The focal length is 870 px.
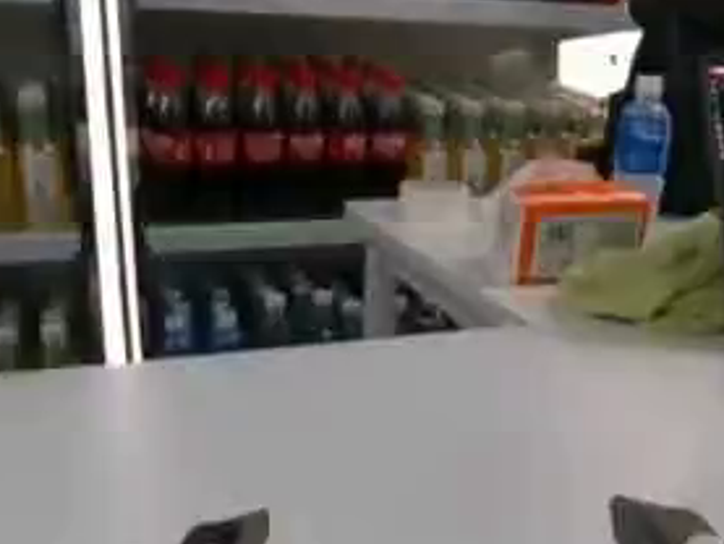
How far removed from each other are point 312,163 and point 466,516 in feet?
3.426

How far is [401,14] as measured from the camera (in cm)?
140.5

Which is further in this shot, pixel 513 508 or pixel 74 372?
pixel 74 372

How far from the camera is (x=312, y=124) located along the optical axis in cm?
142.2

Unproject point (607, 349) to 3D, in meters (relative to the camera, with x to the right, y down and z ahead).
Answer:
(0.203, 0.064, 0.700)

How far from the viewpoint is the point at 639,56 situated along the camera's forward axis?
131.5cm

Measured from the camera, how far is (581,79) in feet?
5.971

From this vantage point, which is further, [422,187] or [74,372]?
[422,187]

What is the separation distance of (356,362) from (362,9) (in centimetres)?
87.1

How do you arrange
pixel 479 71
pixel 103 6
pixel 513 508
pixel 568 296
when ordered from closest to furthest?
pixel 513 508 → pixel 568 296 → pixel 103 6 → pixel 479 71

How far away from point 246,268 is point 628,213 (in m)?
0.875

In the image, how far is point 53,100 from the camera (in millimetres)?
1331

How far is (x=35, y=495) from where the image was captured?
17.92 inches

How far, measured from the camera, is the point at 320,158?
143.3 cm

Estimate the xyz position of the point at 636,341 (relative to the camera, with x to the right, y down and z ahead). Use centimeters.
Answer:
(23.3, 5.9, 71.6)

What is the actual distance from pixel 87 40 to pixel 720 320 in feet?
2.770

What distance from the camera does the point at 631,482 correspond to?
0.479 meters

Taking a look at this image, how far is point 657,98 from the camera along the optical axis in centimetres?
102.8

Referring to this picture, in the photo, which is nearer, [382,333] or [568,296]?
[568,296]

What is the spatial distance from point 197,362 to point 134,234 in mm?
665

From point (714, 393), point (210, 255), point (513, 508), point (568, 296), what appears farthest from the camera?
point (210, 255)

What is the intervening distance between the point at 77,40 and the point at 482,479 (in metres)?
0.896

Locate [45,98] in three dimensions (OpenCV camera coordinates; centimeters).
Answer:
(-45.4, -24.7, 130.8)
